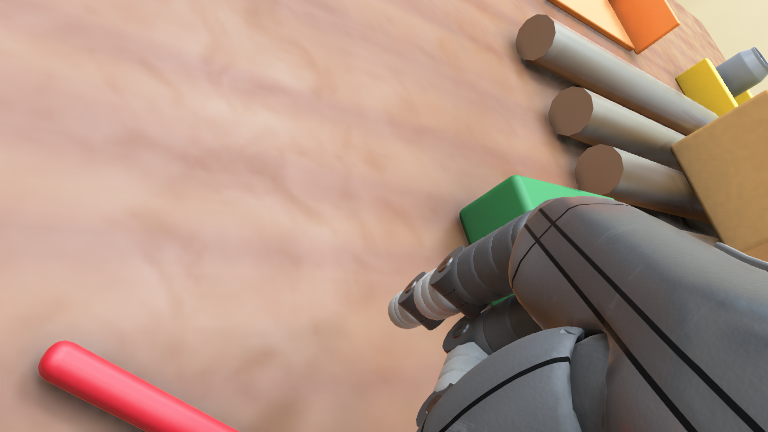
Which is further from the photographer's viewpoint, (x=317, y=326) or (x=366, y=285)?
(x=366, y=285)

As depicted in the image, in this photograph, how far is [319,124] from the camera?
0.268 metres

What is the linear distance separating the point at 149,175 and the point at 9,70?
0.051m

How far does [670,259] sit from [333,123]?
21.2 cm

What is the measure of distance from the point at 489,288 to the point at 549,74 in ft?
1.305

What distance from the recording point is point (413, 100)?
0.332 meters

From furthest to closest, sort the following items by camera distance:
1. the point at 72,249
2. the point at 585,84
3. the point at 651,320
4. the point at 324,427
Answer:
the point at 585,84
the point at 324,427
the point at 72,249
the point at 651,320

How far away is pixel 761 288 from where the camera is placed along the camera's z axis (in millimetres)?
65

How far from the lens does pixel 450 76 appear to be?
0.375 m

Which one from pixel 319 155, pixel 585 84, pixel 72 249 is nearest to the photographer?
pixel 72 249

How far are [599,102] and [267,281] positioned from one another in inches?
12.18

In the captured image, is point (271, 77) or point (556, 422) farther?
point (271, 77)

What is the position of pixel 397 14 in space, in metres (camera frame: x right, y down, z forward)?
(0.008, -0.124, 0.370)

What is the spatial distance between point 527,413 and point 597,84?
1.600 feet

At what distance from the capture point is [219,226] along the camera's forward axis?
0.206m

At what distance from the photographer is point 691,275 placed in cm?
7.2

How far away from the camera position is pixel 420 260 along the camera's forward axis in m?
0.268

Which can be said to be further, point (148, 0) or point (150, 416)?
point (148, 0)

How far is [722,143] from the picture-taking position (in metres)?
0.452

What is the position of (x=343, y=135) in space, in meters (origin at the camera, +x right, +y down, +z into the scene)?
(-0.019, -0.037, 0.276)

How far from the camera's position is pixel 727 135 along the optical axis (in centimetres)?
45.0

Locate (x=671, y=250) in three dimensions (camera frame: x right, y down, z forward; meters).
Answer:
(0.039, 0.005, 0.081)

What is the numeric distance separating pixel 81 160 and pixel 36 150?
0.040ft
